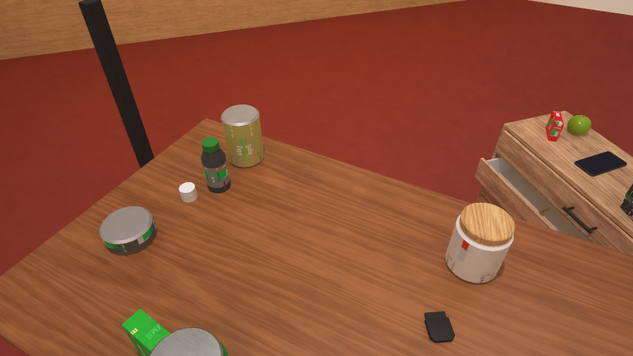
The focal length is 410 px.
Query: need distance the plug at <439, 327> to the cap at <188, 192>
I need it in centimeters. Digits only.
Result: 48.3
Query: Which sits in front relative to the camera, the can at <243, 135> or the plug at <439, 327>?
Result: plug
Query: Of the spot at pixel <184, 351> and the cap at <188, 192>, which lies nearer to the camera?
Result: spot at pixel <184, 351>
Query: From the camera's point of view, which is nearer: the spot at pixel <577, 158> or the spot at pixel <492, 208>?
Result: spot at pixel <492, 208>
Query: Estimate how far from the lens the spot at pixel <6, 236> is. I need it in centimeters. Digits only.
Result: 191.8
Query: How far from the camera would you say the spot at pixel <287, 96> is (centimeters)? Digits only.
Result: 285.6
